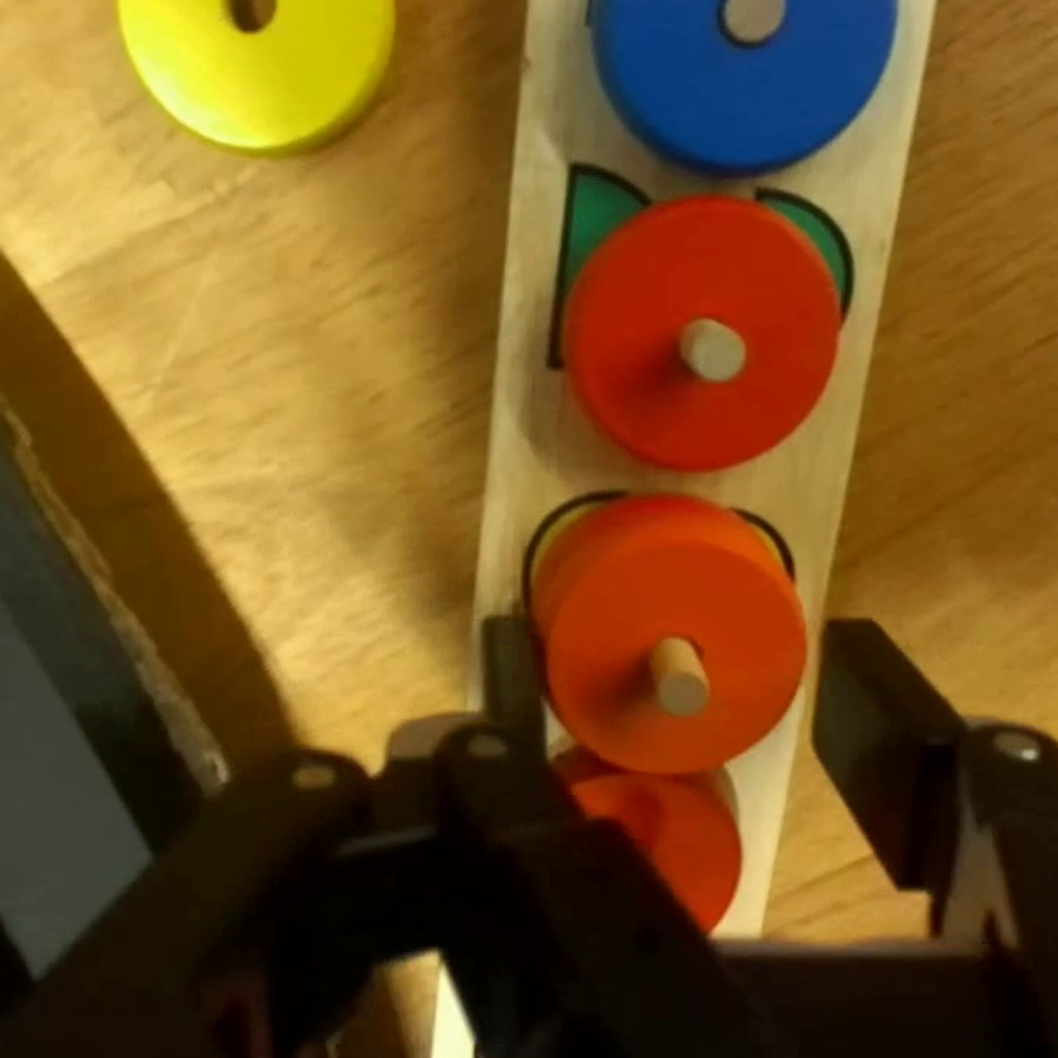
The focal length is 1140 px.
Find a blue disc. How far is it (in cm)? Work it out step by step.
Pixel: (707, 98)
Opposite edges: (598, 75), (881, 75)
Apparent size = 881 − 598 = 283 px
Real size ≈ 3.5 cm
Distance = focal length × real size ÷ apparent size = 1140 × 3.5 ÷ 283 = 14.1 cm
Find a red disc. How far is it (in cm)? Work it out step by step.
Pixel: (646, 364)
Opposite edges: (614, 443), (790, 223)
Apparent size = √((790 − 614)² + (443 − 223)²) = 282 px
Real size ≈ 3.6 cm
Distance = focal length × real size ÷ apparent size = 1140 × 3.6 ÷ 282 = 14.6 cm
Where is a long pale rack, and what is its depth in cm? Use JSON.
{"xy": [529, 439], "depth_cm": 16.8}
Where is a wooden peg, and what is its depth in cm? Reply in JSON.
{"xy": [679, 677], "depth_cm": 15.0}
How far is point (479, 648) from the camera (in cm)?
17.2
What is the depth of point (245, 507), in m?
0.185
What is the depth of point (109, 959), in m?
0.092
